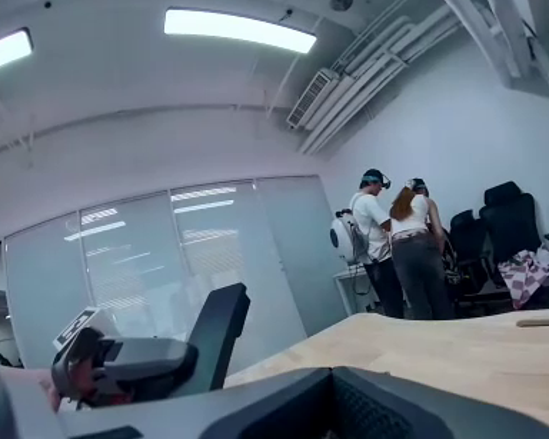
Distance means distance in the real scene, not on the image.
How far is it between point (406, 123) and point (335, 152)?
1309 millimetres

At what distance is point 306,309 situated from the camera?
265.7 centimetres

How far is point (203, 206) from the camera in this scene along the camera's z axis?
275.4cm

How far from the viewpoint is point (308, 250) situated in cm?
296.3

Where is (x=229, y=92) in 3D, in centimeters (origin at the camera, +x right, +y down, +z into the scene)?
(-64.7, -168.7, 285.3)

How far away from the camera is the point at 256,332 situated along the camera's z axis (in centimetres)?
238.5

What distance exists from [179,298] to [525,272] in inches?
125.40

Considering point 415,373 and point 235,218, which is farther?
point 235,218

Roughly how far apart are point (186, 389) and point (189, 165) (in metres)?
3.037

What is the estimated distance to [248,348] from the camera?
2.290m

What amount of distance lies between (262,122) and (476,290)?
3.555 m

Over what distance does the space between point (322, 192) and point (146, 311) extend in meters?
2.836

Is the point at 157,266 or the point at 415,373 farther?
the point at 157,266

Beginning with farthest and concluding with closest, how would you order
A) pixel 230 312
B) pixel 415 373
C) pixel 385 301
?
pixel 385 301, pixel 415 373, pixel 230 312

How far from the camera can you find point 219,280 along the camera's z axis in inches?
98.04

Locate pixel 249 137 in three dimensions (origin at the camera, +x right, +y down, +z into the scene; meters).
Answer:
(-0.392, -1.203, 3.287)

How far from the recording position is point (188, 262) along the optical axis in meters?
2.470

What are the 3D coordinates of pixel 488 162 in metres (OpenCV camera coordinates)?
(1.873, -0.643, 1.388)

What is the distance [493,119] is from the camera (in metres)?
1.288

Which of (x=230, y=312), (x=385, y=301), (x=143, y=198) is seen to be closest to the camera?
(x=230, y=312)

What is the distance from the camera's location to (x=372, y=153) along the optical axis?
8.783ft

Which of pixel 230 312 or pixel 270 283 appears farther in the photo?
pixel 270 283

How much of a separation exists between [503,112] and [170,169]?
3.585m
